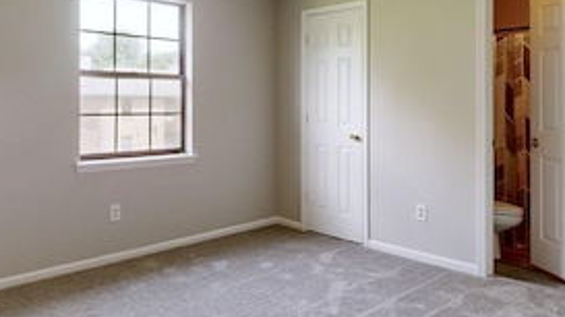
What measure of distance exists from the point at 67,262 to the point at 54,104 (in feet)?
3.53

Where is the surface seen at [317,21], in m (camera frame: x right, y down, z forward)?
(0.30, -1.23, 4.68)

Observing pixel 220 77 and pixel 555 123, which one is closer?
pixel 555 123

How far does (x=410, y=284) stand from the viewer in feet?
11.8

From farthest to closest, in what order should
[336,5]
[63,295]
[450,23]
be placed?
[336,5]
[450,23]
[63,295]

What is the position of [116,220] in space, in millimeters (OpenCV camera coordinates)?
(-1228, 440, 3876)

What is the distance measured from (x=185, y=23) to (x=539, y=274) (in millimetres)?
3202

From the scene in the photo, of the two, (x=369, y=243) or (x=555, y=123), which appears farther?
(x=369, y=243)

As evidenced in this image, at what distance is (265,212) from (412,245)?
4.76ft

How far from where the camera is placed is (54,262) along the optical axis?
354 centimetres

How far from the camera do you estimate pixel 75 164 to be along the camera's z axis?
359cm

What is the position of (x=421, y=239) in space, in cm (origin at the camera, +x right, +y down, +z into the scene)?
(100, 57, 414)

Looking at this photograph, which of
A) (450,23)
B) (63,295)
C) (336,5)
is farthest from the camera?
(336,5)

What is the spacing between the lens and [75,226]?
143 inches

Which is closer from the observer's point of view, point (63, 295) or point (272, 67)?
point (63, 295)

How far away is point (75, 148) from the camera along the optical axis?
359 centimetres

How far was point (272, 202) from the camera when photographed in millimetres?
5151

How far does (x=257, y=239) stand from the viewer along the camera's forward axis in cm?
458

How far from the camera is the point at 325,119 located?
4.71m

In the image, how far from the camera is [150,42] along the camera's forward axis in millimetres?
4088

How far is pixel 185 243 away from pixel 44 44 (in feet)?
6.26

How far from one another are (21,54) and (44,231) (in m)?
1.17

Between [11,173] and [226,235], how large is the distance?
6.35 feet
